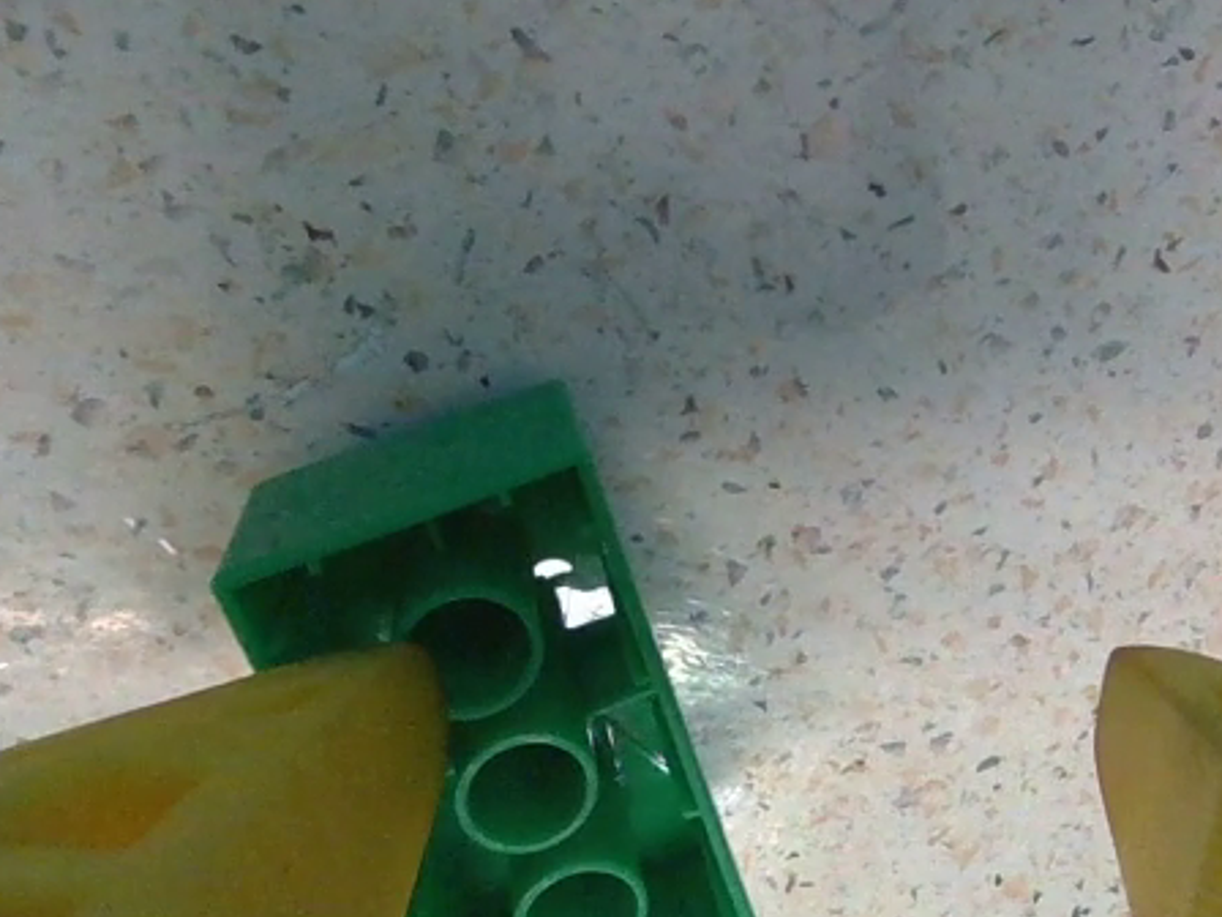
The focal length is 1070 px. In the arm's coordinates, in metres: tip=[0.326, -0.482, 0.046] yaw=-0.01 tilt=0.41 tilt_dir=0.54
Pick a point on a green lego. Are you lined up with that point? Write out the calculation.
Green lego: pixel (456, 533)
Going straight down, the gripper lands at: (666, 548)
Offset right in the image ≈ -0.023 m
Offset up in the image ≈ 0.012 m
Image right, in the arm's axes = (cos(yaw), sin(yaw)) = (cos(-0.01), sin(-0.01)) = (1.000, -0.010)
Image up, in the arm's axes = (-sin(yaw), cos(yaw)) = (0.010, 1.000)
Move = offset right × image right + offset up × image up = -0.023 × (1.000, -0.010) + 0.012 × (0.010, 1.000) = (-0.023, 0.012) m
Goal = tip + move = (0.326, -0.482) + (-0.023, 0.012) = (0.303, -0.470) m
Length of the move = √((-0.023)² + 0.012²) = 0.026 m
Lined up (within 0.02 m)? 0.026 ≥ 0.02, so no
